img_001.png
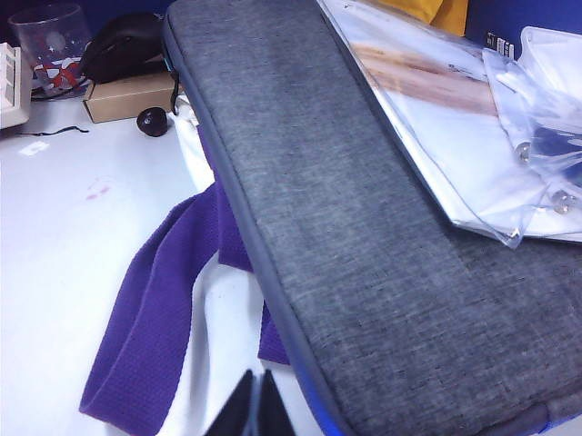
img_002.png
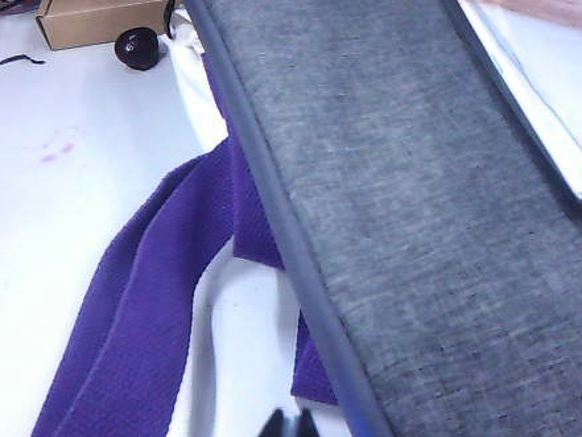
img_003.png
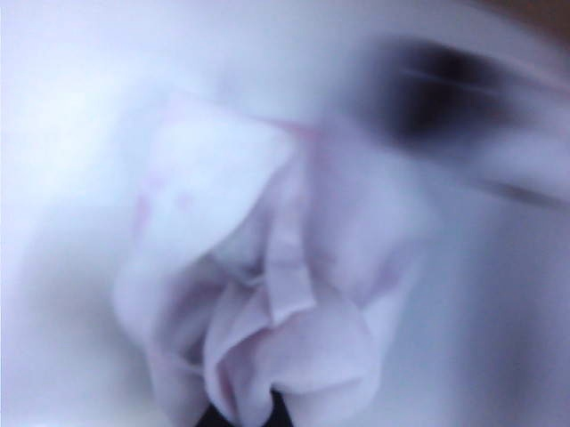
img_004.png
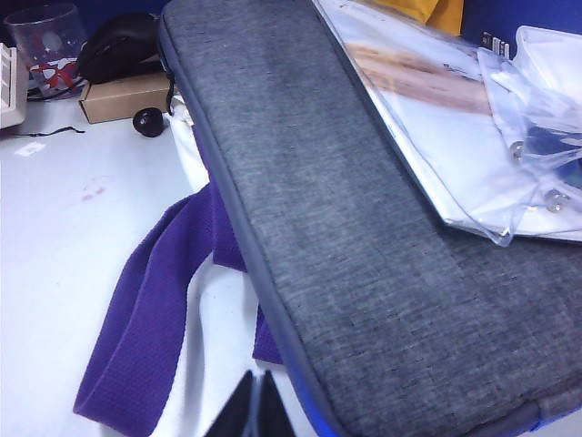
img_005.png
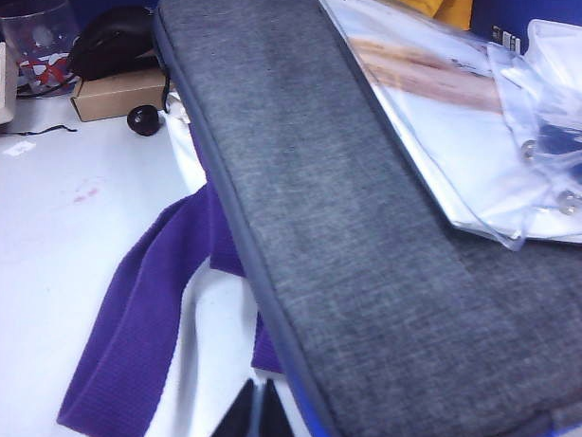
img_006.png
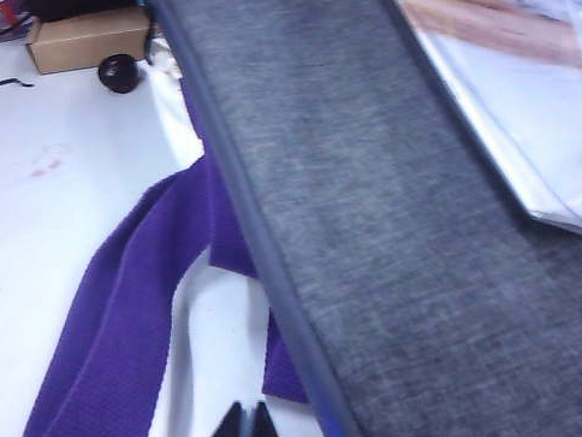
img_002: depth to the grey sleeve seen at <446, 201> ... 0.178 meters
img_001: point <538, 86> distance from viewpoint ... 0.297 meters
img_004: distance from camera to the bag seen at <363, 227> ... 0.183 meters
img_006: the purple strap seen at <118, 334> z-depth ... 0.200 meters
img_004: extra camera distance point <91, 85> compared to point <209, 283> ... 0.202 meters
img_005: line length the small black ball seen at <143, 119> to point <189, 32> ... 0.117 meters
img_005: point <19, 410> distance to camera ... 0.220 meters
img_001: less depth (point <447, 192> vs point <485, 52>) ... point <447, 192>
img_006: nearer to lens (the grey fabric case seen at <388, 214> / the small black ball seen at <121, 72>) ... the grey fabric case
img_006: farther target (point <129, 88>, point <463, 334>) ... point <129, 88>
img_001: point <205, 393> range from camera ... 0.214 meters
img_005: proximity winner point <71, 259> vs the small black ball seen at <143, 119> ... point <71, 259>
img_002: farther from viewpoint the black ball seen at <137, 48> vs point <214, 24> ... the black ball seen at <137, 48>
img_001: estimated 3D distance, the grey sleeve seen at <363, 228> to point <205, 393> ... 0.119 meters
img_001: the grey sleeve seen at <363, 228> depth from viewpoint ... 0.183 meters
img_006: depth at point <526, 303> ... 0.153 meters
